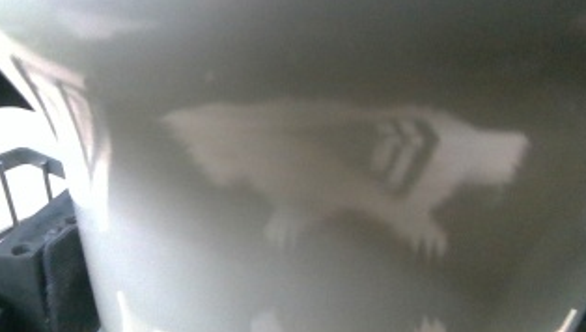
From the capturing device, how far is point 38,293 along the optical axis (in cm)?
6.4

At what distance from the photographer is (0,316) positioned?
6.2 centimetres

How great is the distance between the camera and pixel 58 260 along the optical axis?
6.6 cm

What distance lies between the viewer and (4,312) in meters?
0.06

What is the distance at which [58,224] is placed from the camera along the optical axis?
6.9 centimetres

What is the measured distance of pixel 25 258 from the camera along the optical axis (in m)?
0.06

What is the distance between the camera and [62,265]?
66mm

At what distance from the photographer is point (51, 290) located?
6.5 cm
